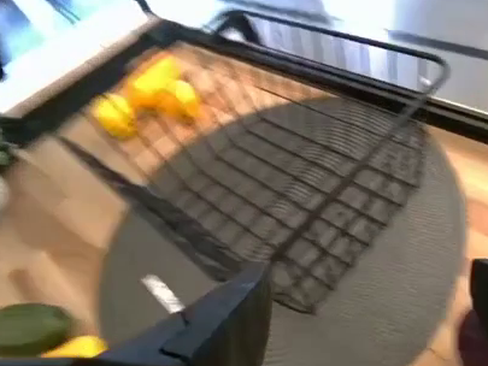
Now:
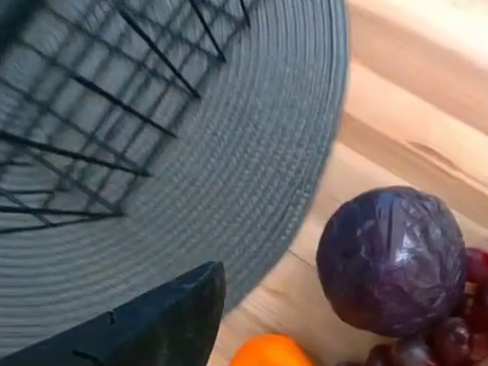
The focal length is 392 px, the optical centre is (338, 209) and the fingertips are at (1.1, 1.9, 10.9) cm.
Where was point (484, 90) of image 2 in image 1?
out of view
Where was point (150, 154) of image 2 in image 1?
[337, 276]
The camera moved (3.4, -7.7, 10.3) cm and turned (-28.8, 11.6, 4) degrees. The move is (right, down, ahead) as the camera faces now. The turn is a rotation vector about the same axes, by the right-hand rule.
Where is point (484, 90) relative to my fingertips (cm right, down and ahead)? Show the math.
Same point in image 1: out of view, so can't triangulate
Depth by eye ≈ 21.5 cm
Right of the camera = (x - centre x) × depth / focal length = (484 - 338) × 21.5 / 392 = 8.0 cm
Down from the camera = (y - centre y) × depth / focal length = (90 - 209) × 21.5 / 392 = -6.5 cm
From the fingertips = (right, down, depth) - fingertips = (8.0, -6.5, 21.5) - (1.1, 1.9, 10.9) = (6.9, -8.4, 10.6) cm
Between the fingers? no
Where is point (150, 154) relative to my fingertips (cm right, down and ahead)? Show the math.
Same point in image 1: (337, 276)
Lens distortion: small
Corrected for the turn = (337, 276) rotated by (28.8, -11.6, -4) degrees = (251, 75)
Disparity in x = 251 - 150 = 101 px
Pixels from centre = 251 - 338 = -87 px
Depth = (focal length × move right - pixels from centre × move ahead) / disparity = (392 × 3.4 - (-87) × 10.3) / 101 = (1332.8 - (-896.1)) / 101 = 2228.9 / 101 = 22.1 cm
Right of the camera = (x - centre x) × depth / focal length = (150 - 338) × 22.1 / 392 = -10.6 cm
Down from the camera = (y - centre y) × depth / focal length = (154 - 209) × 22.1 / 392 = -3.1 cm
From the fingertips = (right, down, depth) - fingertips = (-10.6, -3.1, 22.1) - (1.1, 1.9, 10.9) = (-11.7, -5.0, 11.2) cm
Between the fingers? no
